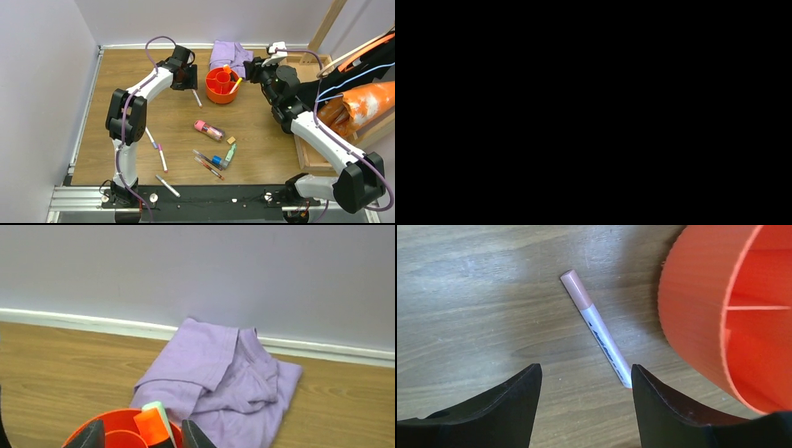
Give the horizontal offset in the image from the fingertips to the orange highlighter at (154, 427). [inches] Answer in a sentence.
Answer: Laterally, the orange highlighter at (154, 427) lies away from the gripper tips by 0.2 in right.
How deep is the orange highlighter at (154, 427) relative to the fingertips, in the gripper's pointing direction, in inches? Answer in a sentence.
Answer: The orange highlighter at (154, 427) lies ahead of the gripper tips, along the gripper axis, by 4.4 in.
